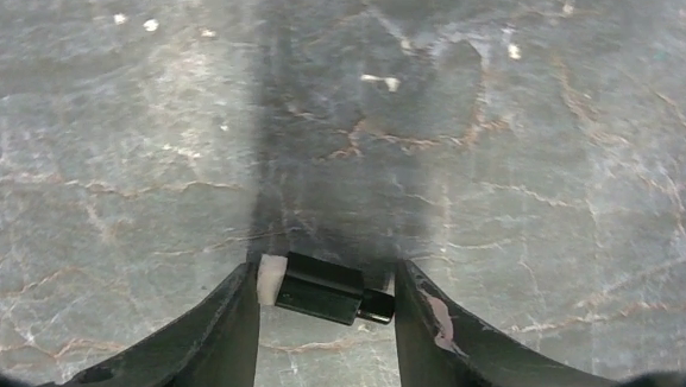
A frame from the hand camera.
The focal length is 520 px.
Prompt: i need the depth for pixel <157, 5>
Give it in mm. Reply in plain English.
Response: From where the picture was taken, pixel <157, 5> is about 122mm away.

Prompt: i need the depth for pixel <101, 215>
Give it in mm. Reply in plain English.
Response: From where the picture was taken, pixel <101, 215> is about 141mm away.

Prompt: i need the depth for pixel <640, 112>
Give it in mm. Reply in plain English.
Response: From where the picture was taken, pixel <640, 112> is about 137mm away.

Prompt: i need the depth for pixel <101, 226>
Give it in mm. Reply in plain English.
Response: From where the picture was taken, pixel <101, 226> is about 142mm away.

Prompt: i need the depth for pixel <263, 97>
Give it in mm. Reply in plain English.
Response: From where the picture was taken, pixel <263, 97> is about 131mm away.

Prompt: i need the depth for pixel <233, 115>
Give it in mm. Reply in plain English.
Response: From where the picture was taken, pixel <233, 115> is about 133mm away.

